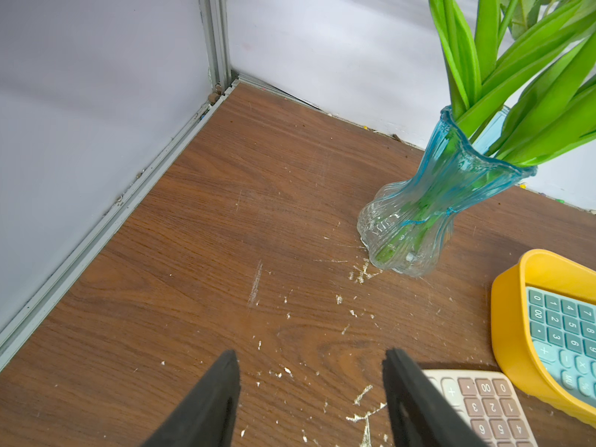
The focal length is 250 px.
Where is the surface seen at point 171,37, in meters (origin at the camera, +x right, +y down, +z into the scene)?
(-0.183, -0.254, 0.368)

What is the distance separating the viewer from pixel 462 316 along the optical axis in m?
0.32

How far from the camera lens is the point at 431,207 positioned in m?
0.24

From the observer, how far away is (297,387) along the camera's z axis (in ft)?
0.85

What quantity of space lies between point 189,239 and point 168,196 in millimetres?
71

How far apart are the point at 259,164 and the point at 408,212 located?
233mm

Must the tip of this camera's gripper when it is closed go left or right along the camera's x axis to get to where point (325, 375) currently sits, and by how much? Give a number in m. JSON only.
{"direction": "right", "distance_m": 0.026}

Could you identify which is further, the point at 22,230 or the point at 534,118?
the point at 22,230

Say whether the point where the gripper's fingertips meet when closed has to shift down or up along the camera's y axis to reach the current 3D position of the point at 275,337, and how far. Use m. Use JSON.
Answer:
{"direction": "down", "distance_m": 0.069}

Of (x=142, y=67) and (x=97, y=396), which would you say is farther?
(x=142, y=67)

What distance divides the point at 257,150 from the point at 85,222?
0.816ft

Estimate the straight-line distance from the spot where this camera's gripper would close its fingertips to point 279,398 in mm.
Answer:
197

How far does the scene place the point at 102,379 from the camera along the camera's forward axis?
0.25 m

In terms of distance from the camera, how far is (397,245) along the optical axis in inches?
11.35

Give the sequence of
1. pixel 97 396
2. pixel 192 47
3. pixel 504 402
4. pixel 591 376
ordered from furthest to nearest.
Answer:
pixel 192 47
pixel 591 376
pixel 504 402
pixel 97 396

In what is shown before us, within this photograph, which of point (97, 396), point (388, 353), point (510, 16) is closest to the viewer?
point (388, 353)

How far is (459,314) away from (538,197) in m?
0.32

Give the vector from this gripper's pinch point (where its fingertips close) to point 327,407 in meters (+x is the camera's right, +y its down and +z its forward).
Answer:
(0.027, 0.125, 0.159)

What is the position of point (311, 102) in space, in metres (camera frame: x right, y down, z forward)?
(0.029, -0.225, 0.495)

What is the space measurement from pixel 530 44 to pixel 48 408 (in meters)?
0.47

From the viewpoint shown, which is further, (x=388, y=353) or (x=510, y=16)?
(x=510, y=16)

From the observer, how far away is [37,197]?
0.28 metres

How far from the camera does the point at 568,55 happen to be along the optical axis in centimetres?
15.4

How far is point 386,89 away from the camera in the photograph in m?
0.43

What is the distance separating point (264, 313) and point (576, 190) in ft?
1.96

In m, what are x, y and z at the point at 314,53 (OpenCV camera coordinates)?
(0.030, -0.275, 0.427)

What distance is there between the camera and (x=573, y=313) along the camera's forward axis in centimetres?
31.5
